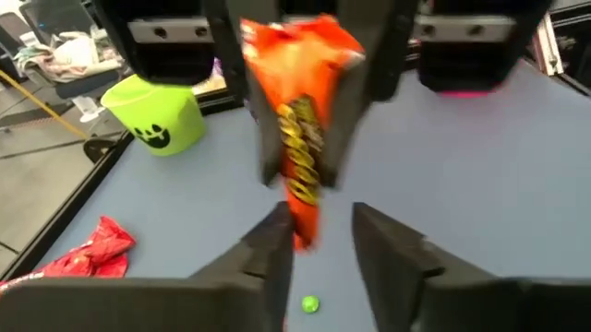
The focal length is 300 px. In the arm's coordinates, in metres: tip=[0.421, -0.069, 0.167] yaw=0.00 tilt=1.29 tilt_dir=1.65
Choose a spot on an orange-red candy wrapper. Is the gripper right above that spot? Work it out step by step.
Orange-red candy wrapper: at (298, 53)
Going straight down, the gripper lands at: (325, 221)
Error right in the picture ≈ 0.005 m, ignoring height (the point only appears left of the landing spot because of the viewpoint)
Error up in the picture ≈ 0.010 m
Picture right, in the arm's axes = (cos(yaw), sin(yaw)) = (cos(0.00), sin(0.00)) = (1.000, 0.000)
Picture up, in the arm's axes = (-sin(yaw), cos(yaw)) = (0.000, 1.000)
Move = error right × picture right + error up × picture up = 0.005 × (1.000, 0.000) + 0.010 × (0.000, 1.000) = (0.005, 0.010) m
Goal = tip + move = (0.421, -0.069) + (0.005, 0.010) = (0.426, -0.059) m
Length of the move = √(0.005² + 0.010²) = 0.011 m
Lined up (within 0.02 m)? 0.011 < 0.02, so yes
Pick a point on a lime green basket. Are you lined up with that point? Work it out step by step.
Lime green basket: at (154, 109)
Going straight down, the gripper lands at: (325, 221)
Error right in the picture ≈ -0.257 m
Error up in the picture ≈ 0.351 m
Picture right, in the arm's axes = (cos(yaw), sin(yaw)) = (cos(0.00), sin(0.00)) = (1.000, 0.000)
Picture up, in the arm's axes = (-sin(yaw), cos(yaw)) = (0.000, 1.000)
Move = error right × picture right + error up × picture up = -0.257 × (1.000, 0.000) + 0.351 × (0.000, 1.000) = (-0.257, 0.351) m
Goal = tip + move = (0.421, -0.069) + (-0.257, 0.351) = (0.164, 0.282) m
Length of the move = √((-0.257)² + 0.351²) = 0.435 m
Lined up (within 0.02 m)? 0.435 ≥ 0.02, so no
